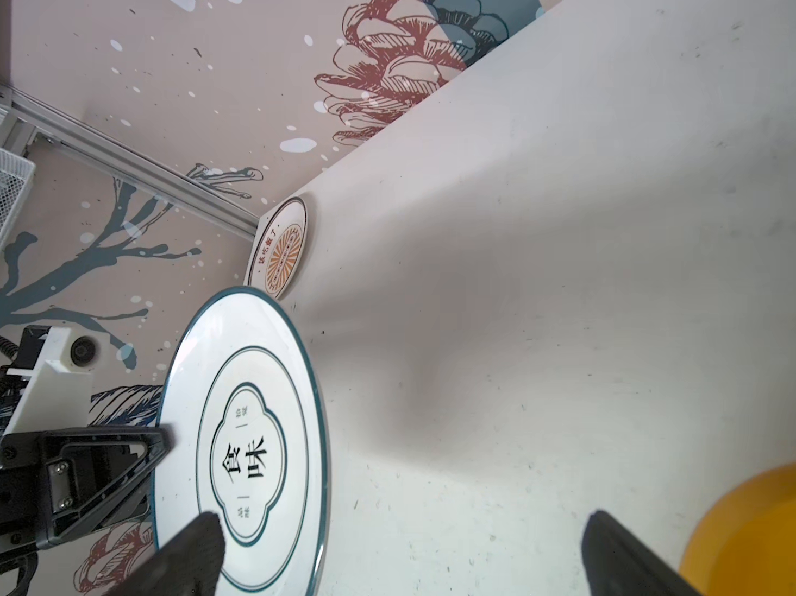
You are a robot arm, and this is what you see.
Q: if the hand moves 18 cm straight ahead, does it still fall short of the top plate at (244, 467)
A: No
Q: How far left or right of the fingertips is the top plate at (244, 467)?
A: Left: 81 mm
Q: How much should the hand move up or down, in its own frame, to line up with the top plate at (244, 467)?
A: Down: 62 mm
